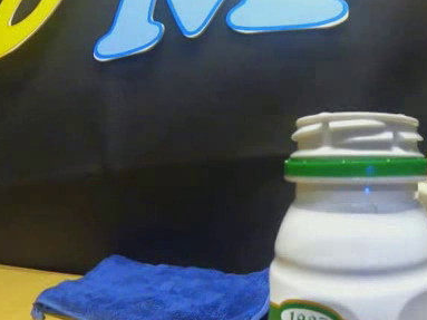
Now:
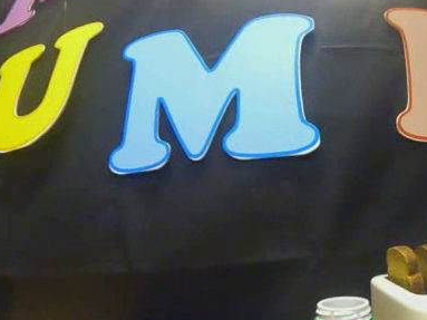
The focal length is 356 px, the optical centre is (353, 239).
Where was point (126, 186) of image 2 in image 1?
[109, 75]
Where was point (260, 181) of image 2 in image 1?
[269, 60]
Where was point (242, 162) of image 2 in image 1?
[248, 36]
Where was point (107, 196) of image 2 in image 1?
[88, 88]
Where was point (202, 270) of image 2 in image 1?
[187, 172]
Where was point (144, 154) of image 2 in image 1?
[133, 37]
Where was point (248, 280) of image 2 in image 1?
[242, 185]
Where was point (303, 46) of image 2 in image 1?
out of view
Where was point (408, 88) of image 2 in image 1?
out of view
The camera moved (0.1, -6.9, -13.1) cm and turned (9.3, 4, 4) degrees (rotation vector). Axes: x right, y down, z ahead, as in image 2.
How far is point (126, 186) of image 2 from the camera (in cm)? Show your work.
In image 1: (109, 75)
Lens distortion: too large to triangulate
Estimated depth ~ 49.5 cm
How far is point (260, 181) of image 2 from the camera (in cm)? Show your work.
In image 1: (269, 60)
Lens distortion: too large to triangulate
Estimated depth ~ 52.2 cm
